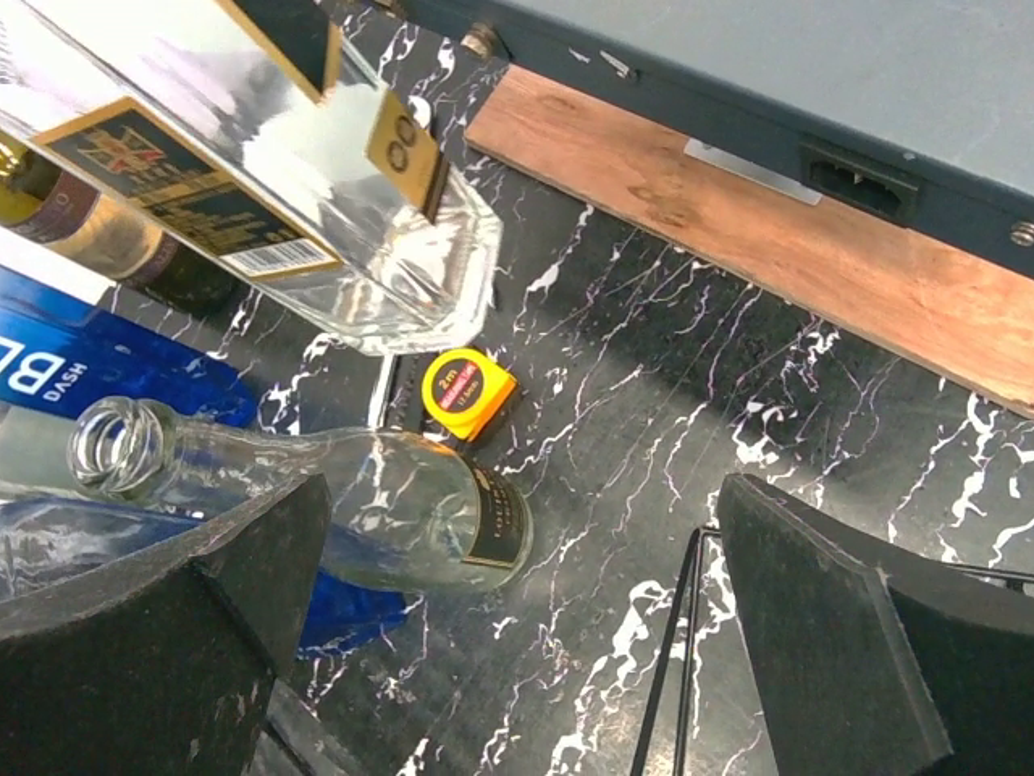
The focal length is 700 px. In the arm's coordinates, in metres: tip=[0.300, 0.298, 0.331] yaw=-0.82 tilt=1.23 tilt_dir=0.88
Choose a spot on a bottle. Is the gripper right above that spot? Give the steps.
Bottle: at (427, 513)
Going straight down, the gripper lands at: (678, 580)
Gap right in the picture ≈ -0.099 m
Gap up in the picture ≈ 0.024 m
Picture right, in the arm's axes = (cos(yaw), sin(yaw)) = (cos(-0.82), sin(-0.82)) = (0.682, -0.731)
Picture up, in the arm's axes = (-sin(yaw), cos(yaw)) = (0.731, 0.682)
Move = gap right · picture right + gap up · picture up = -0.099 · (0.682, -0.731) + 0.024 · (0.731, 0.682) = (-0.050, 0.089) m
Goal = tip + move = (0.300, 0.298) + (-0.050, 0.089) = (0.250, 0.387) m
Length of the move = √((-0.050)² + 0.089²) = 0.102 m
Lined up (within 0.02 m)? 0.102 ≥ 0.02, so no
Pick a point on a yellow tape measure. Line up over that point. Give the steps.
Yellow tape measure: at (466, 387)
Going straight down, the gripper lands at: (678, 580)
Gap right in the picture ≈ -0.134 m
Gap up in the picture ≈ 0.133 m
Picture right, in the arm's axes = (cos(yaw), sin(yaw)) = (cos(-0.82), sin(-0.82)) = (0.682, -0.731)
Picture up, in the arm's axes = (-sin(yaw), cos(yaw)) = (0.731, 0.682)
Move = gap right · picture right + gap up · picture up = -0.134 · (0.682, -0.731) + 0.133 · (0.731, 0.682) = (0.006, 0.189) m
Goal = tip + move = (0.300, 0.298) + (0.006, 0.189) = (0.306, 0.487) m
Length of the move = √(0.006² + 0.189²) = 0.189 m
Lined up before moving (within 0.02 m)? 0.189 ≥ 0.02, so no
